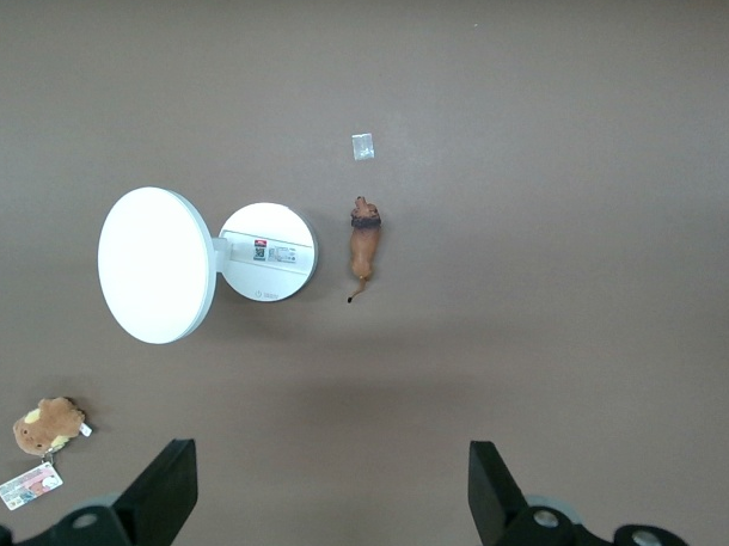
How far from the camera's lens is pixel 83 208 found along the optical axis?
0.581 meters

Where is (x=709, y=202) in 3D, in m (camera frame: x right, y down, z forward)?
(0.415, -0.085, 0.554)

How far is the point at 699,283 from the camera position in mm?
563

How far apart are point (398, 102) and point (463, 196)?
0.137 meters

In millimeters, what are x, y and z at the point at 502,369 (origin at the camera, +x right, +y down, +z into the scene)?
(174, 122, 582)

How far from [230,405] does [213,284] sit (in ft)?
1.064

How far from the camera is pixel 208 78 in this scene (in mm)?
560

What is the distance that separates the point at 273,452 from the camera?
1.979 feet

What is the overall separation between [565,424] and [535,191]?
0.297 m

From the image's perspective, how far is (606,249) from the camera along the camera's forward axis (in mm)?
563

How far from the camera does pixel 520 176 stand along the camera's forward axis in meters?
0.559

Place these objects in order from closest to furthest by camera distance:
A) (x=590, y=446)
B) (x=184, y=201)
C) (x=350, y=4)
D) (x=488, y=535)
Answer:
(x=488, y=535) < (x=184, y=201) < (x=350, y=4) < (x=590, y=446)

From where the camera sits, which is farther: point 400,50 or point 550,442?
point 550,442

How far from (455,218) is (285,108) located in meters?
0.247

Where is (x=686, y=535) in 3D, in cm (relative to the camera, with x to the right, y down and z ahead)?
(41.6, 34.0, 59.3)

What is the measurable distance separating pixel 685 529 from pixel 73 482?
2.656ft

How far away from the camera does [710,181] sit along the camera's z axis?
0.551 metres

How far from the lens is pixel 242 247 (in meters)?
0.551

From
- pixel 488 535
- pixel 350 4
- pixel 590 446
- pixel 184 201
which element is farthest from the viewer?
pixel 590 446

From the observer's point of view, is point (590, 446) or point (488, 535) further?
point (590, 446)

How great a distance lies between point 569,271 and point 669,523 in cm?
35.7

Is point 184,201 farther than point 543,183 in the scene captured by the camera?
No

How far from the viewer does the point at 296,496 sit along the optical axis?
0.608 metres
